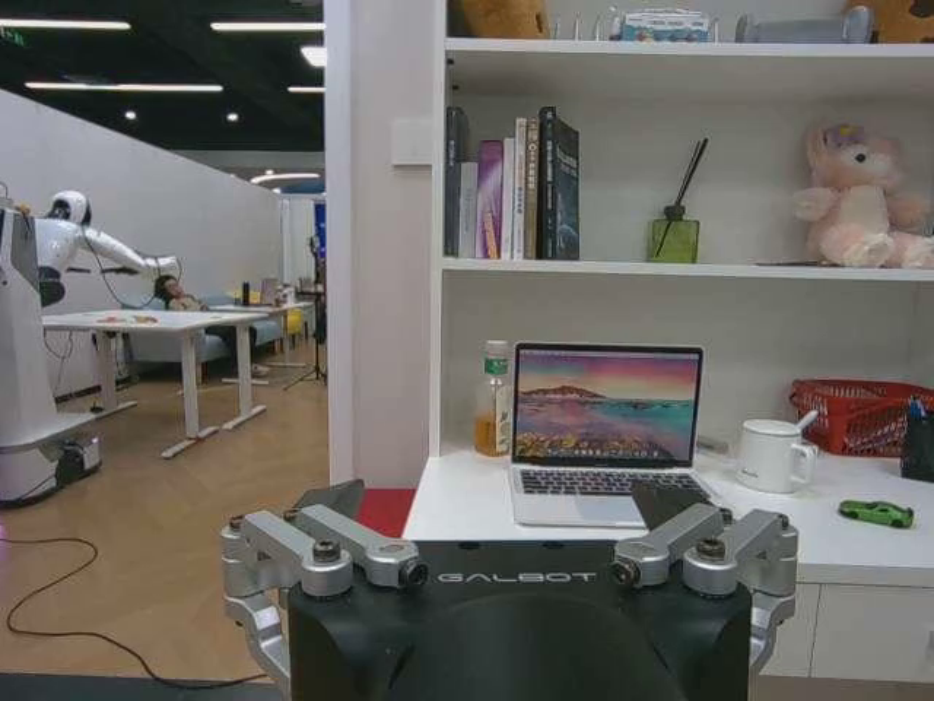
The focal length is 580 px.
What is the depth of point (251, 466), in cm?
300.3
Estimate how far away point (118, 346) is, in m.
4.692
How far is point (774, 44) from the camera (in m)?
0.858
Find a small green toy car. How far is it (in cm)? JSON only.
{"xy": [877, 511], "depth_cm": 74.8}
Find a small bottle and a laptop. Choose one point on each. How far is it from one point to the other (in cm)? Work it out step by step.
Small bottle: pixel (493, 402), depth ≈ 96.2 cm
Laptop: pixel (604, 415), depth ≈ 89.4 cm
Offset across the image ≈ 17.1 cm
Depth offset = 96.2 - 89.4 = 6.8 cm
Distance = √(offset across the image² + depth offset²) = √(17.1² + 6.8²) = 18.4 cm
